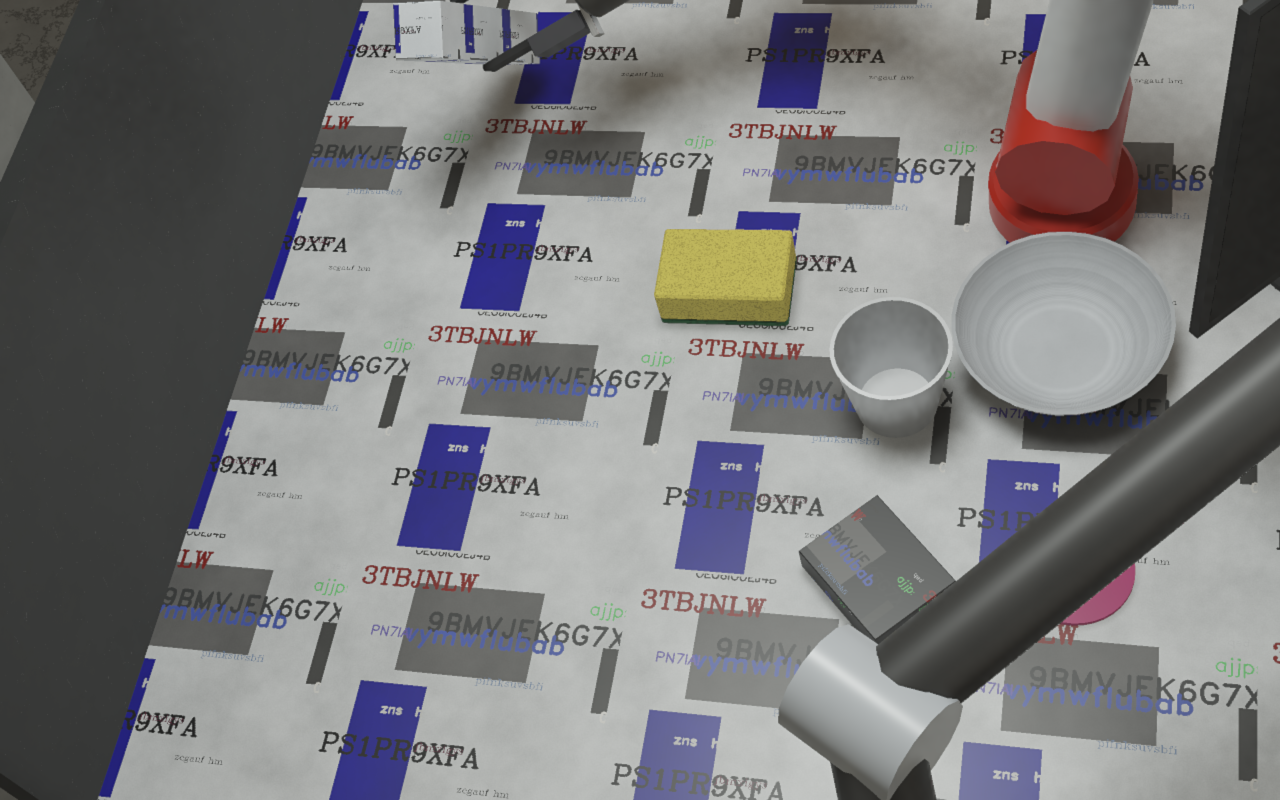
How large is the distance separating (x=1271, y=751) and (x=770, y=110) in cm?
67.2

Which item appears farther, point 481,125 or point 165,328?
point 481,125

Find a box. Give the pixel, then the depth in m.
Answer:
(460, 32), 1.373 m

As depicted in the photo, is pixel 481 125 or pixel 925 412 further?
pixel 481 125

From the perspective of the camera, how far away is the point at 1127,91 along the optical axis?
132.9 cm

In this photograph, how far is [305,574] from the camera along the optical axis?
1.362 metres

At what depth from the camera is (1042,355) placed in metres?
1.340

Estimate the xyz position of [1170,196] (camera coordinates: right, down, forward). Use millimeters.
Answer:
(422, -162, 1399)

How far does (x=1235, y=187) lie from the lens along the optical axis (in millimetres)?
1048

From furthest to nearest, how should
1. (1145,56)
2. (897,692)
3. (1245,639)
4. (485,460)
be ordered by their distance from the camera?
(1145,56), (485,460), (1245,639), (897,692)

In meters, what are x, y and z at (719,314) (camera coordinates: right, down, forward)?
(0.063, -0.068, 1.399)

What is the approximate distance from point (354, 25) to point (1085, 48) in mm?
741

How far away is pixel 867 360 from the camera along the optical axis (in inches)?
52.86

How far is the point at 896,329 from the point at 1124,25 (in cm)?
27.7

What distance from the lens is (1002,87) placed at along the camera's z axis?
1.486 meters

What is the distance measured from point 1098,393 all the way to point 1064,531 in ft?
1.300

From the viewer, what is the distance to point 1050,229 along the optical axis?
1.361 metres

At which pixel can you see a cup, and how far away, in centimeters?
[892, 363], 135.3 centimeters

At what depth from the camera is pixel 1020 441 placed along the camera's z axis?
1.311 metres
